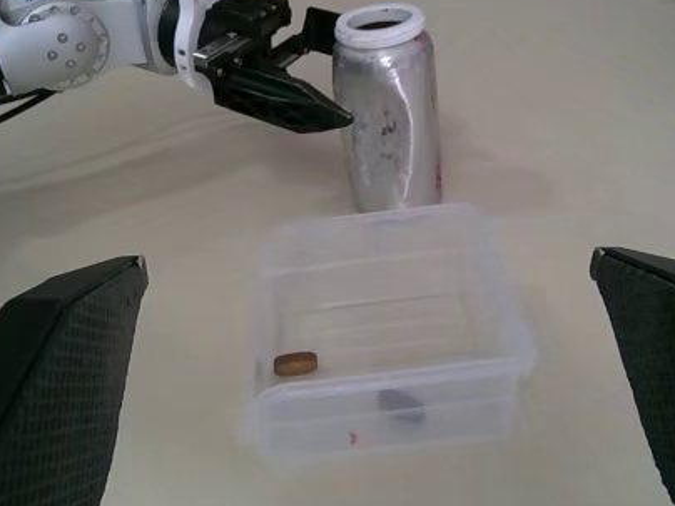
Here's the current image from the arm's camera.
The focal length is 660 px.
I need to know which of the spot at (642, 381) and the spot at (284, 435) is farther from the camera.
spot at (284, 435)

I need to know which of the spot at (426, 259) and the spot at (152, 134) is farther from the camera.
spot at (152, 134)

I need to know which of the spot at (106, 301) and the spot at (2, 96) is farther from the camera.
spot at (2, 96)

How far off is the spot at (348, 116) from whoever took this picture? Answer in cm. Digits only.
34.3

how far apart the spot at (426, 259) and the spot at (284, 435)
Answer in cm. Digits only.
12.2

